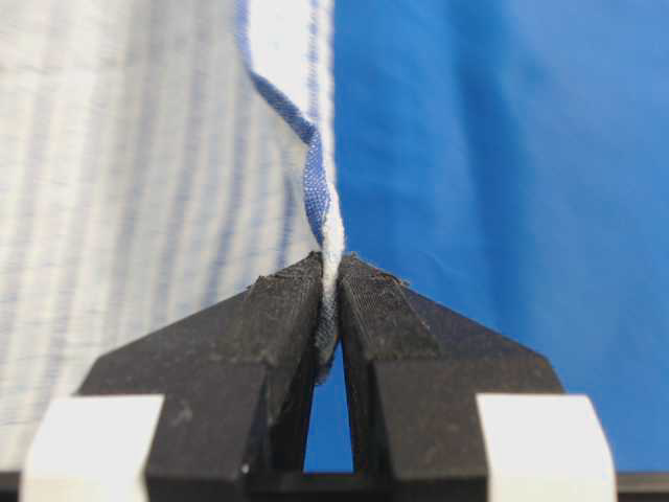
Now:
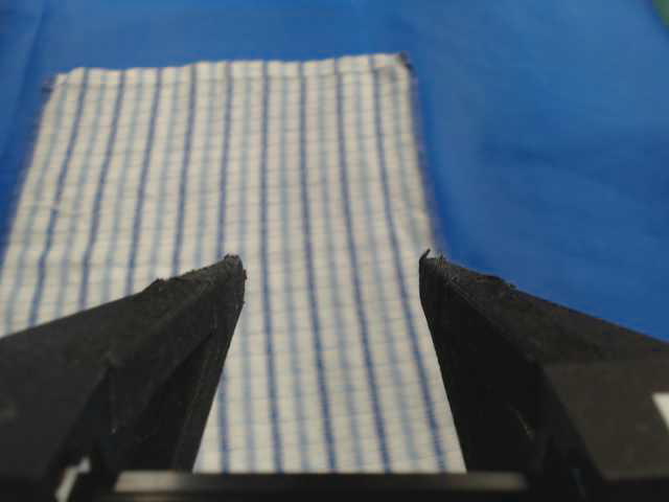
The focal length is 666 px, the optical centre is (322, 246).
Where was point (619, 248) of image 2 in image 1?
out of view
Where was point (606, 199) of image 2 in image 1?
out of view
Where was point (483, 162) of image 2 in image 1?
out of view
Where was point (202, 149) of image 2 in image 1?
out of view
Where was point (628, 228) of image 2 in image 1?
out of view
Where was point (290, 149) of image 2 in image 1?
out of view
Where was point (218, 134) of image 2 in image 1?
out of view
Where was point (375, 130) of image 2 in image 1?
out of view
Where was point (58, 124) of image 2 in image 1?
out of view
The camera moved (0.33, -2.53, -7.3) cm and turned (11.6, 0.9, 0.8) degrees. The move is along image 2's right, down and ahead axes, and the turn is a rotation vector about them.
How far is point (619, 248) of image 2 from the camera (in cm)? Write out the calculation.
Match in image 1: out of view, so can't triangulate
Depth ≈ 39.2 cm
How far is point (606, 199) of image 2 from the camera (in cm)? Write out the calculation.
Match in image 1: out of view, so can't triangulate
Depth ≈ 41.0 cm
